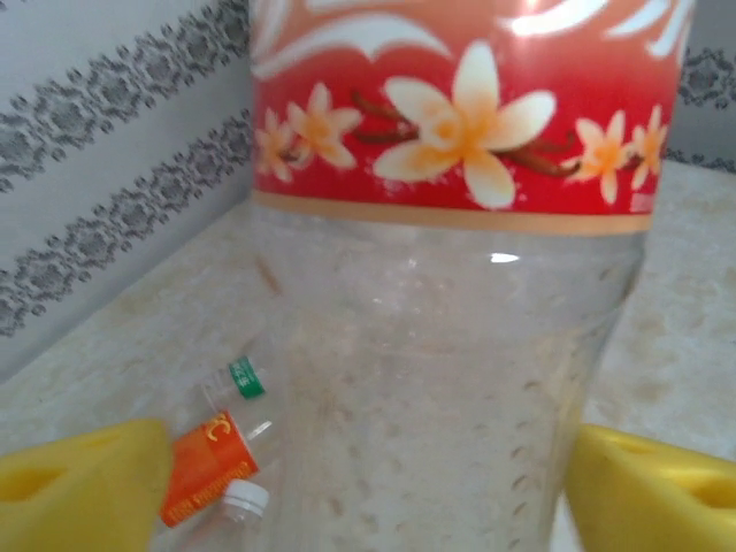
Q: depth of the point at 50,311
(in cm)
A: Roughly 52.4 centimeters
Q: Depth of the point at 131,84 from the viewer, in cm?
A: Roughly 50.8 centimeters
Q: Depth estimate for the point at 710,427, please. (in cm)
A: Roughly 34.7 centimeters
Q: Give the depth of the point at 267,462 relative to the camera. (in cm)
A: Roughly 38.2 centimeters
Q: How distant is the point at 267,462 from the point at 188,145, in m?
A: Roughly 0.417 meters
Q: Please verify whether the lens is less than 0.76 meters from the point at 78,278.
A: Yes
